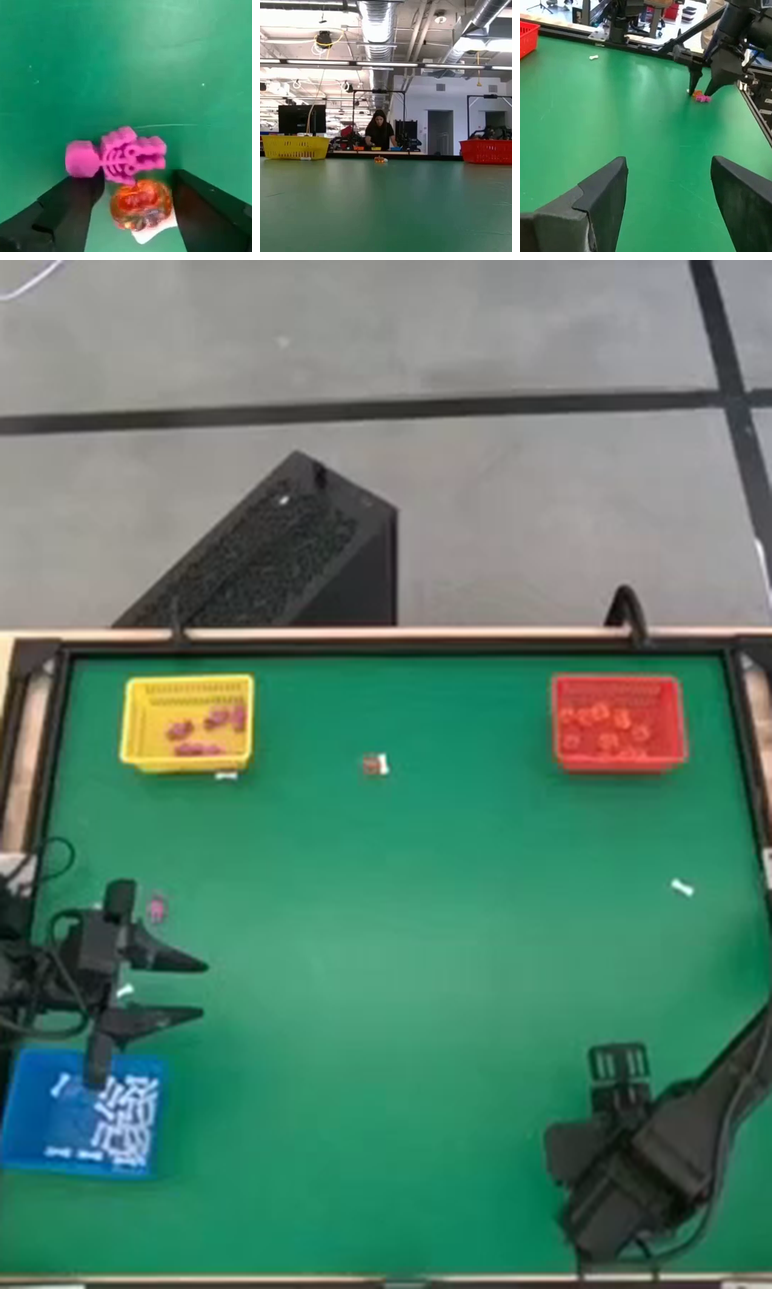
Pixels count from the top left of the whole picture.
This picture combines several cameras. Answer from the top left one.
How far is the pink plastic skeleton trinket at x=117, y=156 from me, looking through this camera?
Answer: It's 0.083m away.
Please verify whether the lens is less than 0.2m from the surface at x=214, y=224. (Y/N)
Answer: Y
Can you estimate how far the surface at x=162, y=189 is from the surface at x=70, y=102?
Answer: I get 0.044m.
How far does the camera sit from the small glossy orange pumpkin trinket at x=141, y=203?
Answer: Looks like 0.093m.
Measure how far the pink plastic skeleton trinket at x=117, y=156 and the small glossy orange pumpkin trinket at x=141, y=203 are from each other.
Answer: Around 0.022m, point to point.
How much is the distance from the surface at x=228, y=208 to the surface at x=202, y=207?
Answer: Approximately 0.009m.
